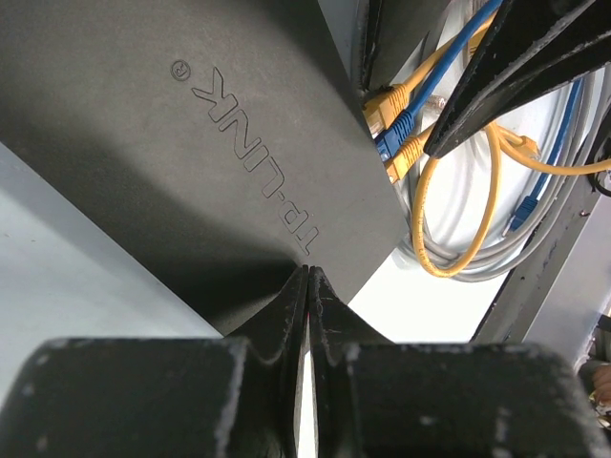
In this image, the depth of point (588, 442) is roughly 29 millimetres.
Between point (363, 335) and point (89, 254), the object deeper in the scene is point (89, 254).
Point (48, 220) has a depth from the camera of 113 millimetres.
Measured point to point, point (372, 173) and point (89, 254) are 114 millimetres apart.
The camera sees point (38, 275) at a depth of 115 millimetres.
